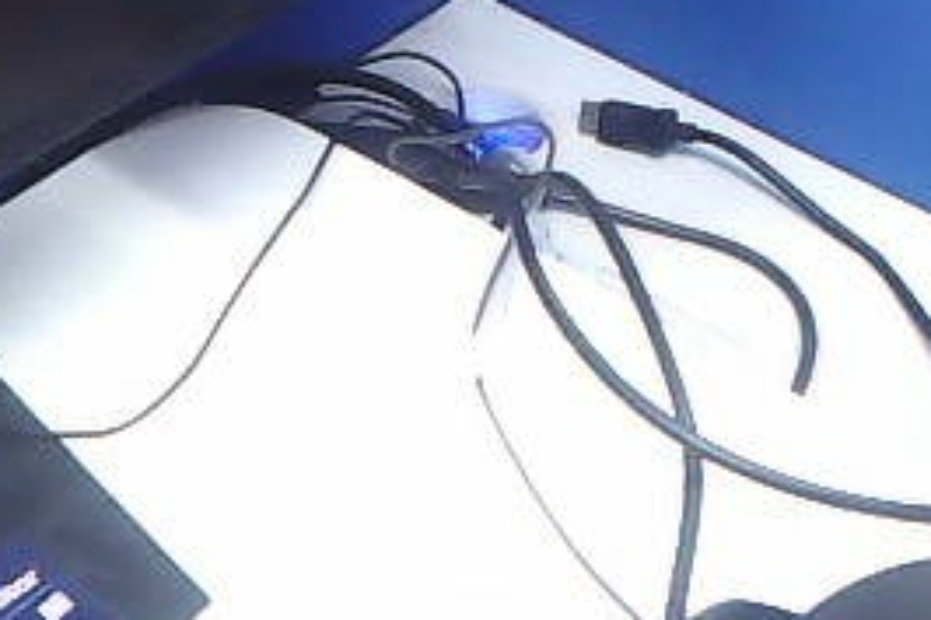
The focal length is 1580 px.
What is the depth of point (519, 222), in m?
0.673
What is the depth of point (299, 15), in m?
0.750
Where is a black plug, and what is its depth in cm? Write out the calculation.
Position in the image: (645, 131)
Opposite edges: (583, 120), (694, 136)
Size in the image = √((694 - 583)² + (136 - 120)²) = 112 px
Real size ≈ 5.4 cm
Distance from the camera = focal length · real size / size in the image = 1580 · 5.4 / 112 = 76.2 cm
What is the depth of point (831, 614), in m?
0.243
